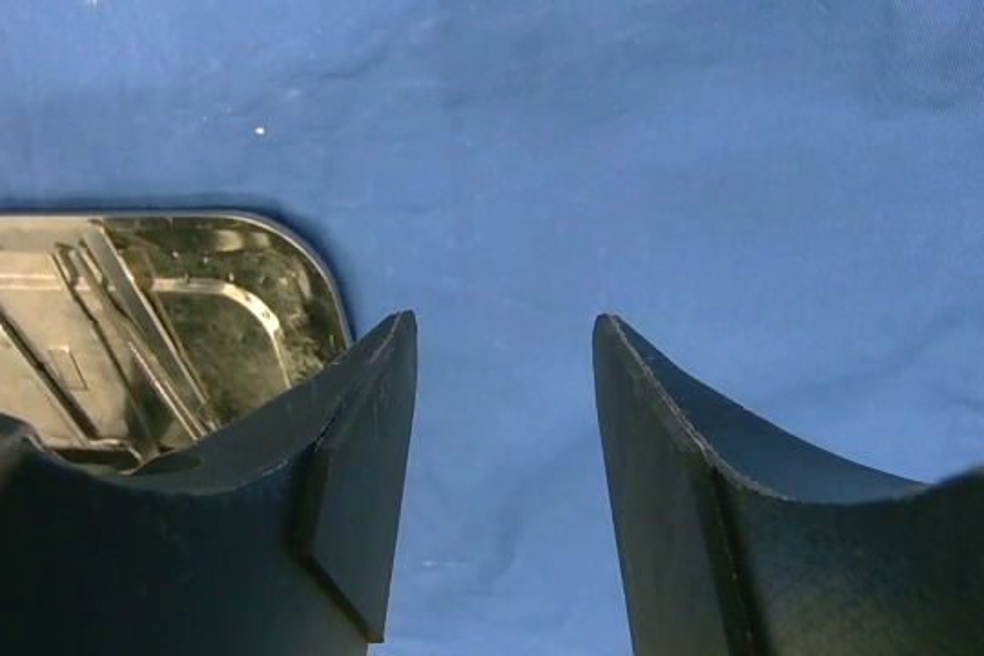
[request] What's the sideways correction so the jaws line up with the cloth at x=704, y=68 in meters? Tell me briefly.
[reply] About 0.057 m right, I think.
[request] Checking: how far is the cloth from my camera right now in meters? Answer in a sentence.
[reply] The camera is 0.204 m from the cloth.
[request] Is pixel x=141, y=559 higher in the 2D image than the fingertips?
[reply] No.
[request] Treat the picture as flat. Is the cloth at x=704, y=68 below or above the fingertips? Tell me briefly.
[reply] In the picture, the cloth at x=704, y=68 is above the fingertips.
